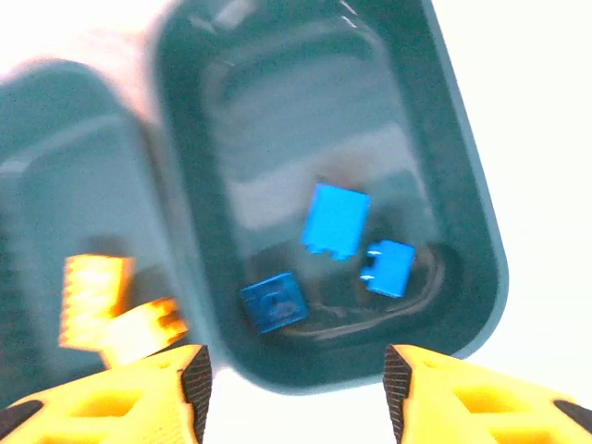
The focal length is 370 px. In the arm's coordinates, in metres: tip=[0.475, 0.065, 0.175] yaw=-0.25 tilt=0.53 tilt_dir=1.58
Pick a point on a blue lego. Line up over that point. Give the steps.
Blue lego: at (338, 212)
Where the gripper would land: (331, 289)
Gap right in the picture ≈ 0.007 m
Gap up in the picture ≈ 0.051 m
Picture right, in the arm's axes = (cos(yaw), sin(yaw)) = (cos(-0.25), sin(-0.25)) = (0.969, -0.247)
Picture up, in the arm's axes = (-sin(yaw), cos(yaw)) = (0.247, 0.969)
Move = gap right × picture right + gap up × picture up = 0.007 × (0.969, -0.247) + 0.051 × (0.247, 0.969) = (0.019, 0.048) m
Target = tip + move = (0.475, 0.065) + (0.019, 0.048) = (0.494, 0.113) m
Distance to move = √(0.019² + 0.048²) = 0.052 m
Lined up to begin with (within 0.02 m)? 0.052 ≥ 0.02, so no
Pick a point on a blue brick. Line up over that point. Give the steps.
Blue brick: at (274, 301)
Where the gripper would land: (331, 289)
Gap right in the picture ≈ -0.037 m
Gap up in the picture ≈ -0.006 m
Picture right, in the arm's axes = (cos(yaw), sin(yaw)) = (cos(-0.25), sin(-0.25)) = (0.969, -0.247)
Picture up, in the arm's axes = (-sin(yaw), cos(yaw)) = (0.247, 0.969)
Move = gap right × picture right + gap up × picture up = -0.037 × (0.969, -0.247) + (-0.006) × (0.247, 0.969) = (-0.037, 0.003) m
Target = tip + move = (0.475, 0.065) + (-0.037, 0.003) = (0.438, 0.068) m
Distance to move = √((-0.037)² + 0.003²) = 0.037 m
Lined up to begin with (within 0.02 m)? 0.037 ≥ 0.02, so no
